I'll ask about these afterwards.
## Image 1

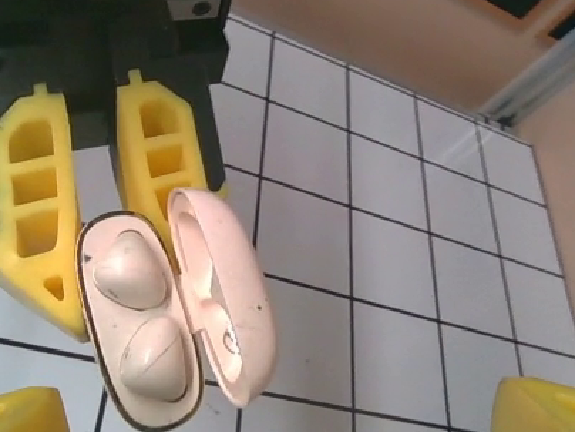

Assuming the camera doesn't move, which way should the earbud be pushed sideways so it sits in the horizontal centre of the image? Right.
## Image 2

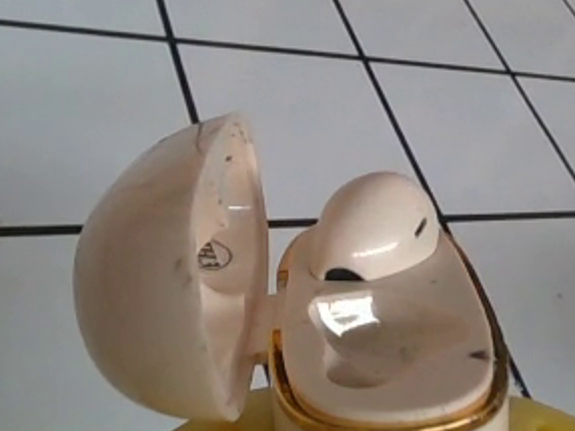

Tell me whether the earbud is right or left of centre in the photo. Right.
